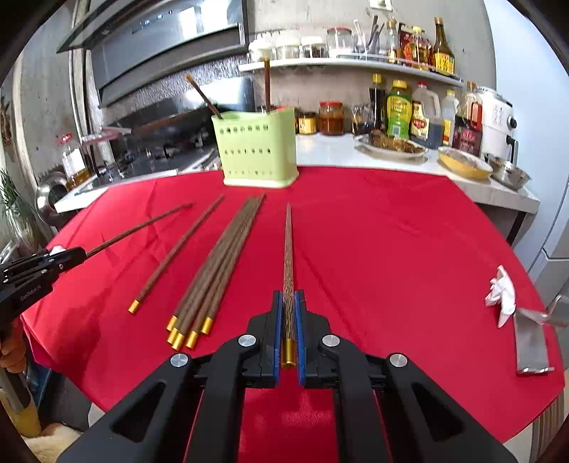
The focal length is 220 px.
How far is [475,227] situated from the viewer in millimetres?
251

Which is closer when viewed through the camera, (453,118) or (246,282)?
(246,282)

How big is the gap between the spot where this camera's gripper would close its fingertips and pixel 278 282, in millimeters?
82

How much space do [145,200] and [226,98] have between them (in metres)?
0.607

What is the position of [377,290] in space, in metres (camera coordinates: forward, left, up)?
(0.193, -0.086, -0.044)

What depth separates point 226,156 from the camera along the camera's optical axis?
14.71 inches

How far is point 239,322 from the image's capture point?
179 millimetres

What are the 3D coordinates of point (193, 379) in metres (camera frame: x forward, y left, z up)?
(0.056, 0.030, -0.043)

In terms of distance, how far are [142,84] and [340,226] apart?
3.621 feet

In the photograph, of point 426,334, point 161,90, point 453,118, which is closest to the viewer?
point 426,334

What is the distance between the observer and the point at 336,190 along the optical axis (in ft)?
1.160

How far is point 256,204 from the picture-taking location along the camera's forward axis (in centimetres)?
32.6

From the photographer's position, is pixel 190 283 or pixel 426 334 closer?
pixel 426 334

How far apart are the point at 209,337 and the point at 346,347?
5.52 inches

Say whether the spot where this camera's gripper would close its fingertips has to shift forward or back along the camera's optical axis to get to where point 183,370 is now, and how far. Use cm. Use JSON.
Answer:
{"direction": "back", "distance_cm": 7.6}

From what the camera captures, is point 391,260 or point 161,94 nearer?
point 391,260

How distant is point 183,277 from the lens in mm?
224

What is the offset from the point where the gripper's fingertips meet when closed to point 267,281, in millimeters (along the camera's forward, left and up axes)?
(85, 20, -1)

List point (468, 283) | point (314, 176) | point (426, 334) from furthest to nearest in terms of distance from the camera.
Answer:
point (314, 176) → point (468, 283) → point (426, 334)

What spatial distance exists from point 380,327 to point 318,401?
0.080 meters

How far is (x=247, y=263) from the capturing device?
0.773ft

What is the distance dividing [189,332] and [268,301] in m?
0.078

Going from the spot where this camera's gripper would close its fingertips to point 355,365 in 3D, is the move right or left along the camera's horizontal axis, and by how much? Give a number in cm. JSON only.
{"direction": "right", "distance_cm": 2.0}

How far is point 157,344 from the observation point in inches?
6.25

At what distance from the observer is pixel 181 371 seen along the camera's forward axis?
0.053 m

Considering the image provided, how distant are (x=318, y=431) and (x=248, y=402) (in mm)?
54

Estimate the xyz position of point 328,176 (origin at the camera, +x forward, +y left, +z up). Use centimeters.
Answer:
(40.2, -7.8, 12.7)
